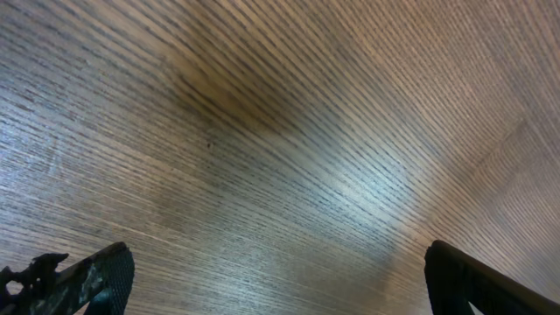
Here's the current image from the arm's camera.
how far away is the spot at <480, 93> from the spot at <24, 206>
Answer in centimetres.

Roughly 20.1cm in a straight line.

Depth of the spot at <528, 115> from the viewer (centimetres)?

Roughly 15.9cm.

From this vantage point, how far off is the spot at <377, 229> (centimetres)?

It's 15.8cm away.

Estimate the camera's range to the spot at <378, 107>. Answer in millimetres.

126mm or so.

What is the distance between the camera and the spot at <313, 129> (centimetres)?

Estimated at 12.1cm.

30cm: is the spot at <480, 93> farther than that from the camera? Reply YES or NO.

NO

